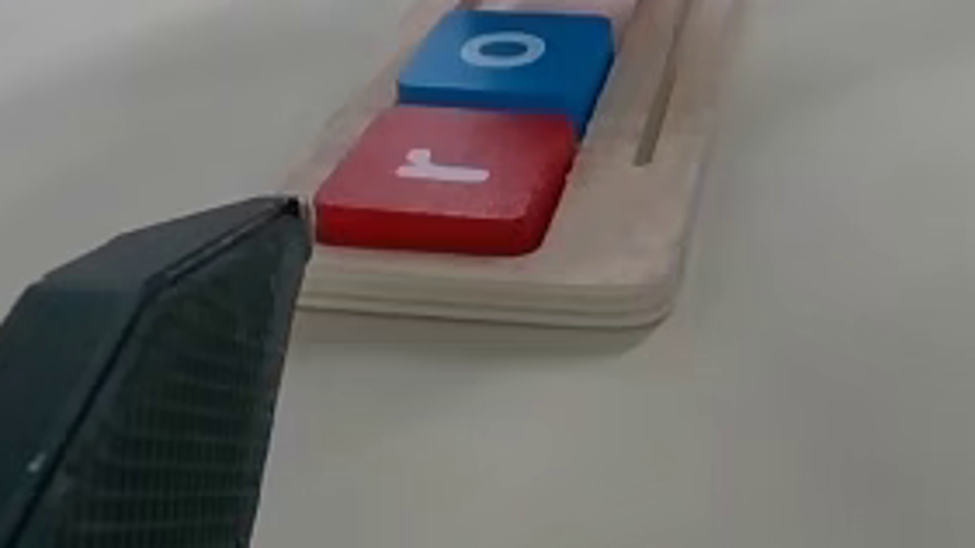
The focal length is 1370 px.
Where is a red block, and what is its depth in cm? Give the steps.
Position in the image: (456, 182)
Edge pixels: (333, 173), (565, 188)
Span in pixels = √((565 - 333)² + (188 - 173)²) = 232 px
Physical span ≈ 3.4 cm
Distance = focal length × physical span / span in pixels = 1370 × 3.4 / 232 = 20.1 cm
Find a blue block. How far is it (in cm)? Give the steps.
Position in the image: (487, 60)
Edge pixels: (421, 45), (605, 77)
Span in pixels = √((605 - 421)² + (77 - 45)²) = 187 px
Physical span ≈ 3.3 cm
Distance = focal length × physical span / span in pixels = 1370 × 3.3 / 187 = 24.2 cm
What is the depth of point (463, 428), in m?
0.170
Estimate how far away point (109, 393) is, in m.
0.067
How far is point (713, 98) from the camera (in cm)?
22.8
